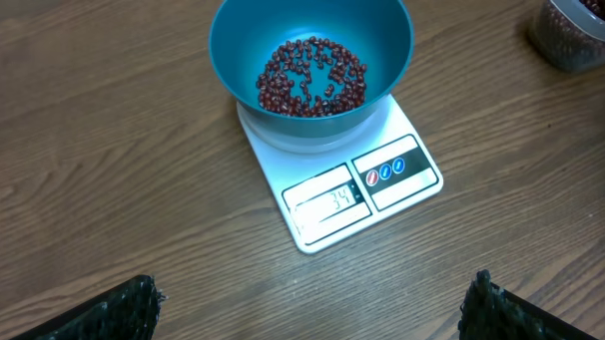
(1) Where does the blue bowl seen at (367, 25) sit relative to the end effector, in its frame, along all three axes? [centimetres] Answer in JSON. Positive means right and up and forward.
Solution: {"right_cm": 5.0, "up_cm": 6.9, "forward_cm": 27.7}
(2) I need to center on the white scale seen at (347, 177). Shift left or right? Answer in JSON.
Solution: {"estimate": "right"}
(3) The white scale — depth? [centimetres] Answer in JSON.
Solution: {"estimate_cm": 30.4}
